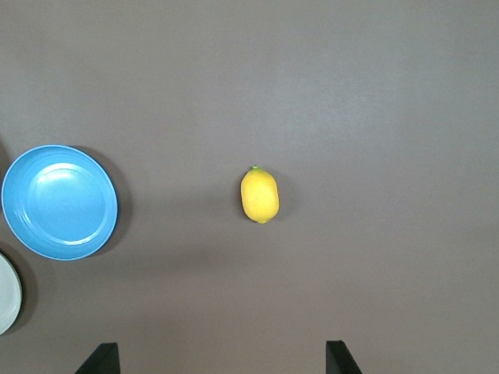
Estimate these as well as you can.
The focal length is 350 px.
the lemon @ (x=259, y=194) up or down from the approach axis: up
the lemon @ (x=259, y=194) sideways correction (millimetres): 34 to the right
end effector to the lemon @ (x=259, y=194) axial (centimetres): 38.9
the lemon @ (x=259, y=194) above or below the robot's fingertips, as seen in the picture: above
